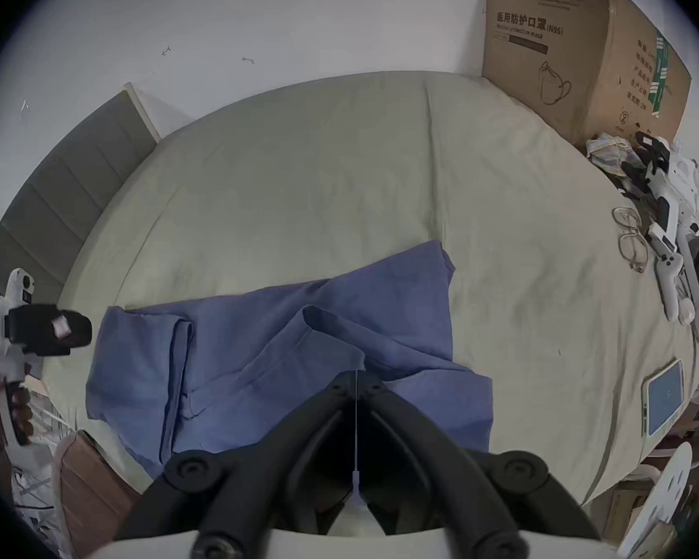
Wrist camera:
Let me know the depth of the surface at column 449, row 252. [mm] about 222 mm
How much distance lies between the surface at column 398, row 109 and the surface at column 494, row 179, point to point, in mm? about 286 mm
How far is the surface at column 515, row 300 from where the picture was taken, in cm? about 18.6 cm
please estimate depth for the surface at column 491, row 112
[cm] about 39.2 cm
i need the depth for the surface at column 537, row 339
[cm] about 16.5 cm
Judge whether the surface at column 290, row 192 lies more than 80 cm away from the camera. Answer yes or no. no
